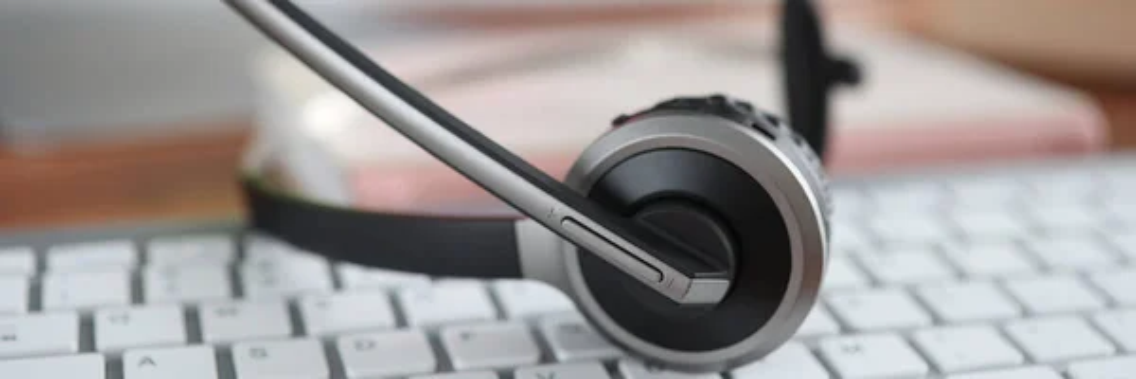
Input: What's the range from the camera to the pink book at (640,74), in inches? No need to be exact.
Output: It's 21 inches away.
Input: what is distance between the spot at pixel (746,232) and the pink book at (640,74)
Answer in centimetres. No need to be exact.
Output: ~20 centimetres
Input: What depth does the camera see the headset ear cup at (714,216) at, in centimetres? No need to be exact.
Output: Roughly 34 centimetres from the viewpoint.
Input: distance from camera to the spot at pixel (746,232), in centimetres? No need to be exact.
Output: That's 34 centimetres.
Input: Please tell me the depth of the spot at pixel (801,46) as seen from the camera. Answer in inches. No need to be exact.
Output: About 17 inches.
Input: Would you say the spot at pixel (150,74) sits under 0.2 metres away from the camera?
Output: Nope.
